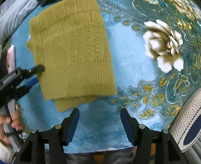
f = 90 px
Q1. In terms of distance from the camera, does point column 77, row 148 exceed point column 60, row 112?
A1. Yes.

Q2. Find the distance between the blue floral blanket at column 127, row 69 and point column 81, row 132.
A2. Roughly 250 millimetres.

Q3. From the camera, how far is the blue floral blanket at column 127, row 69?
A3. That's 219 millimetres.

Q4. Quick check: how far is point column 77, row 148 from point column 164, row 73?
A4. Somewhere around 423 millimetres.

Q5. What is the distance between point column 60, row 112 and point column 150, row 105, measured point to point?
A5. About 280 millimetres apart.

